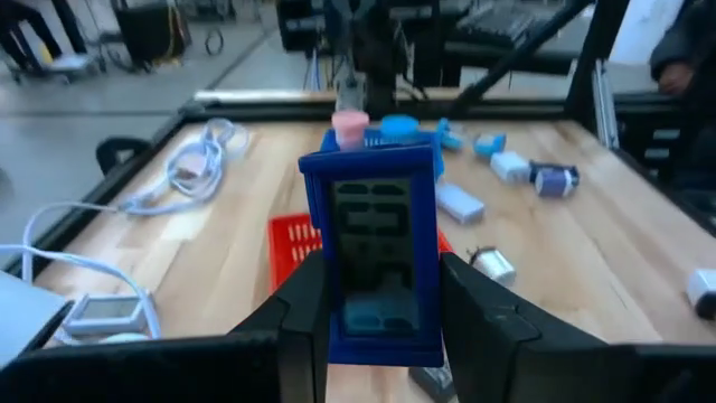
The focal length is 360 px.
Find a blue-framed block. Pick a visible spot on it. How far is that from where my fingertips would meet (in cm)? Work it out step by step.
Where the fingertips would meet: at (394, 268), depth: about 11.0 cm
Blue-framed block: at (375, 269), depth: about 9.6 cm
Forward = object depth - fingertip depth = 9.6 - 11.0 = -1.4 cm
Right of the fingertips: about -0.6 cm
Down from the fingertips: about -0.2 cm
Total distance = sqrt(forward^2 + right^2 + down^2) = sqrt((-1.4)^2 + (-0.6)^2 + (-0.2)^2) = 1.5 cm
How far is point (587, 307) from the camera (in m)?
0.324
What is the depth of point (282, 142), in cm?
60.0
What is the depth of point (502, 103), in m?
0.689
